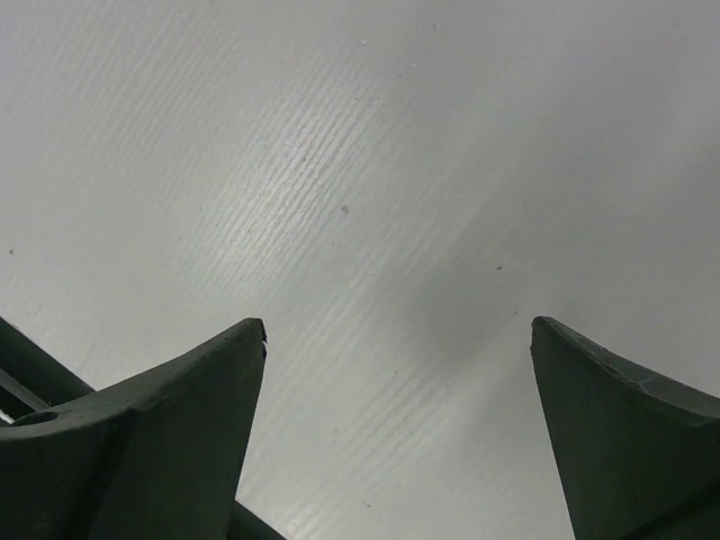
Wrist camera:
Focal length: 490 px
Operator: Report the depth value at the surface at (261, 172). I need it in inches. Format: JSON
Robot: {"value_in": 8.5}
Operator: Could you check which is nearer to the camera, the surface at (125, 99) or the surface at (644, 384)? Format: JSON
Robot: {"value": "surface at (644, 384)"}
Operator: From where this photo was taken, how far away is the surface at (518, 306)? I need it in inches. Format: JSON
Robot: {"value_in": 7.9}
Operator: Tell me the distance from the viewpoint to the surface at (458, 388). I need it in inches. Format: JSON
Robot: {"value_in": 8.4}
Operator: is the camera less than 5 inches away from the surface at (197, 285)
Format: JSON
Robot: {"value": false}
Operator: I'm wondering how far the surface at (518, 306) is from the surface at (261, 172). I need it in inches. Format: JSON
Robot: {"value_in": 4.9}
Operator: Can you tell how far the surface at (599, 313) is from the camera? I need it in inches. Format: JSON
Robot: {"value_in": 7.7}
